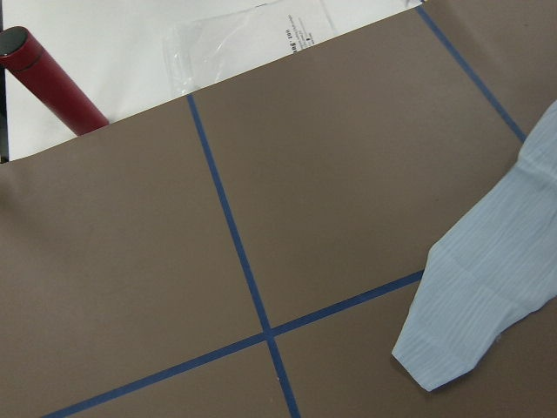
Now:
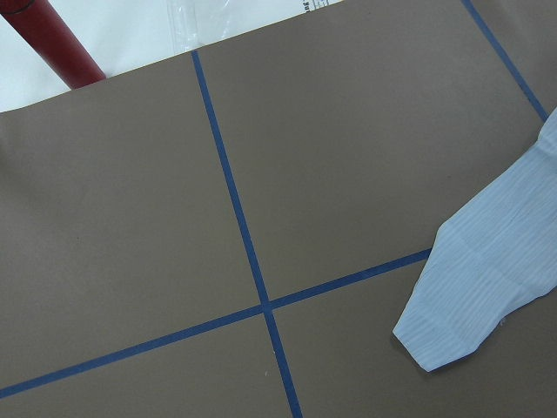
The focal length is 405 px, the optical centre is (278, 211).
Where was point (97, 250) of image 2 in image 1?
[105, 288]
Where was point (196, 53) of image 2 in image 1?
[191, 97]
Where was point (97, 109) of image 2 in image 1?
[101, 153]
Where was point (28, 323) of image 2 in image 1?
[39, 363]
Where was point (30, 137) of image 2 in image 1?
[39, 183]
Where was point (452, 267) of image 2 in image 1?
[445, 287]
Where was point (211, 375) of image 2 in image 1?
[218, 405]
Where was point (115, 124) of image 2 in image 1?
[118, 166]
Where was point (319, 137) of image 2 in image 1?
[311, 169]
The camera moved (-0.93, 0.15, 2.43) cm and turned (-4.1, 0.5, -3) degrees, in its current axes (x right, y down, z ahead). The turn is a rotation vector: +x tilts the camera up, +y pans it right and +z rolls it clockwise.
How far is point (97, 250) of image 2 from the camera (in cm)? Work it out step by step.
In image 1: (105, 288)
Lens distortion: small
With the camera's turn undone = (105, 288) rotated by (4.1, -0.5, 3) degrees = (100, 249)
Parallax in x = 100 - 97 = 3 px, too small to triangulate
Depth by eye ≈ 51.4 cm
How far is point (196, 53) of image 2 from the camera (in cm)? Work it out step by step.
In image 1: (191, 97)
Lens distortion: small
With the camera's turn undone = (191, 97) rotated by (4.1, -0.5, 3) degrees = (192, 60)
Parallax in y = 60 - 53 = 7 px, too small to triangulate
Depth by eye ≈ 61.0 cm
